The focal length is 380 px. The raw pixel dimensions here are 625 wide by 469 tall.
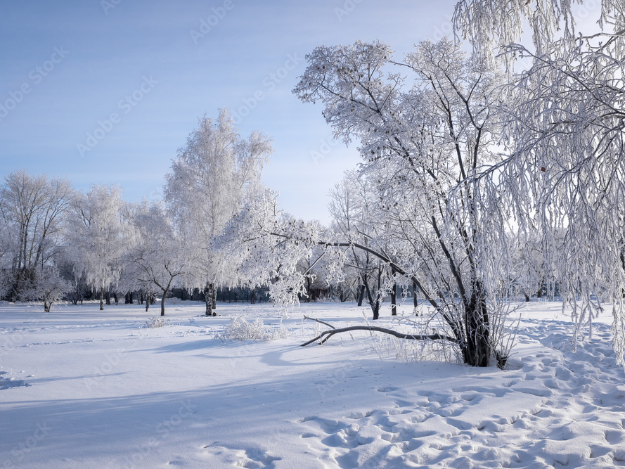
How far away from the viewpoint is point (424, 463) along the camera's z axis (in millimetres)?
2753

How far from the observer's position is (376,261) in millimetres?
15066

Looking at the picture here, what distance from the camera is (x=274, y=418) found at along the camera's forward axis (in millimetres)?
3599

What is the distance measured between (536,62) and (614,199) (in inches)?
51.3

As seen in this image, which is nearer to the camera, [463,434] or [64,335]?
[463,434]

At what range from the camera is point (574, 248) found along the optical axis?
2.51 metres

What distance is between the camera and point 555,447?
288 centimetres

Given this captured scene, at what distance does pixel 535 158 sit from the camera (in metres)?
2.55

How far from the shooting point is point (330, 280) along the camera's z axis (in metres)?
6.90

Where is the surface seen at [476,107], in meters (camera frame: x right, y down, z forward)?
(2.42, -1.88, 5.74)

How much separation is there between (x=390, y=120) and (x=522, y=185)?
11.5 feet

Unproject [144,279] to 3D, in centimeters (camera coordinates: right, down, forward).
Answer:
(-979, 261, 2201)

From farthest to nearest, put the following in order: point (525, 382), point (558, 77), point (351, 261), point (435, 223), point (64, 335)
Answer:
point (351, 261), point (64, 335), point (435, 223), point (525, 382), point (558, 77)

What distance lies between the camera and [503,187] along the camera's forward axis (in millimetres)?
2572

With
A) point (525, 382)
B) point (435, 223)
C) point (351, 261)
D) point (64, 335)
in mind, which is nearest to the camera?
point (525, 382)

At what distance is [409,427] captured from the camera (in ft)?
11.0

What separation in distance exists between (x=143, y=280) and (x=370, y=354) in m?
19.1

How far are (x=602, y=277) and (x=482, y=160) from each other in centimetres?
381

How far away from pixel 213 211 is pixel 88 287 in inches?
965

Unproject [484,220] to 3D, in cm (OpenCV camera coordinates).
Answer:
(116, -10, 262)

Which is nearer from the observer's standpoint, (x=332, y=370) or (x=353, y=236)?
(x=332, y=370)

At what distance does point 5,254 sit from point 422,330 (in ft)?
86.5

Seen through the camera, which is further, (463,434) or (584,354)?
(584,354)
